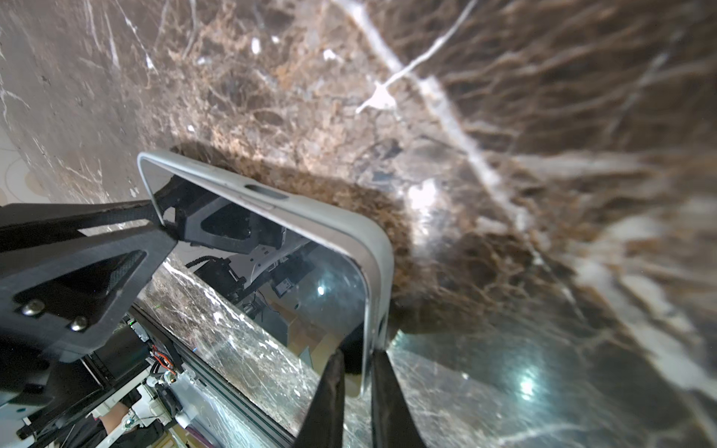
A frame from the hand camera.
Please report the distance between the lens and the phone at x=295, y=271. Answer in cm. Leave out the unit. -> 10.5
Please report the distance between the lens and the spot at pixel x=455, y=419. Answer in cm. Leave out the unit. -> 10.0
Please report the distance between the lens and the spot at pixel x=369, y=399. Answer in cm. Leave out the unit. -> 13.1
